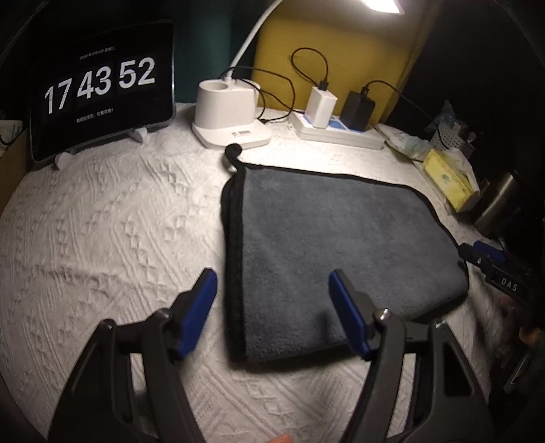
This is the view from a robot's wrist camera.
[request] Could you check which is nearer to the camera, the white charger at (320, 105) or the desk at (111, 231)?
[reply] The desk.
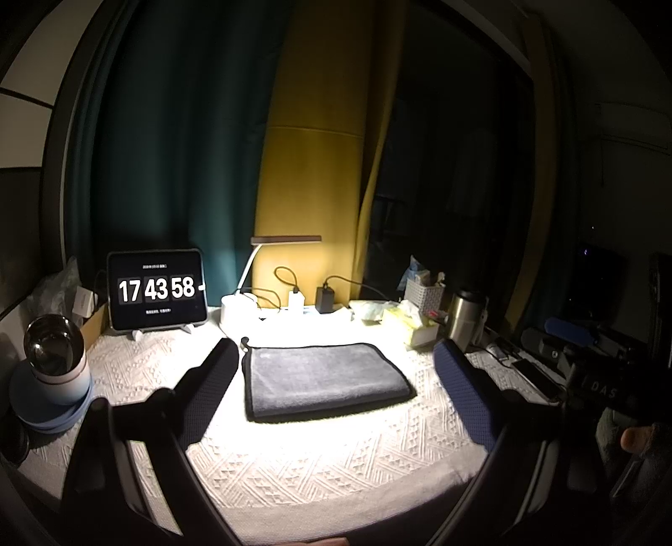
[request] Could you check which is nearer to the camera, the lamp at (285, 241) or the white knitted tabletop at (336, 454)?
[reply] The white knitted tabletop.
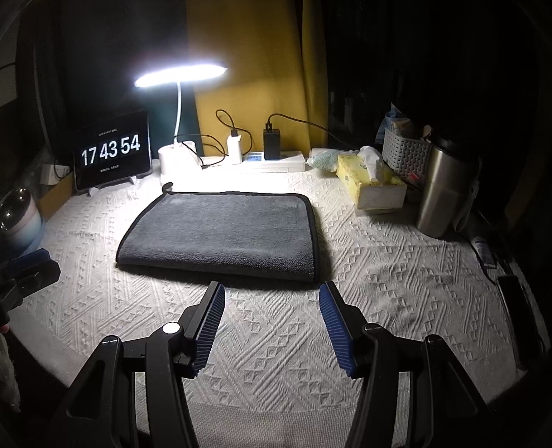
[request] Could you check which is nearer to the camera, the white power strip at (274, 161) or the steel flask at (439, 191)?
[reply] The steel flask.
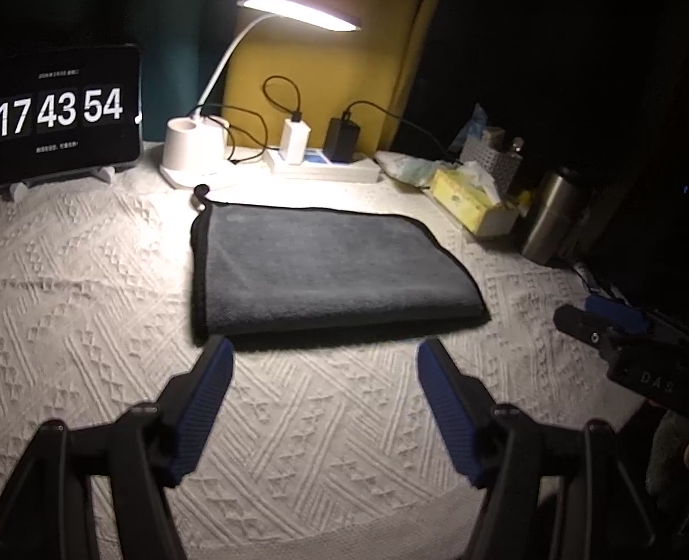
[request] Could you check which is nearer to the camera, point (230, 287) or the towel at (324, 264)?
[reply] Point (230, 287).
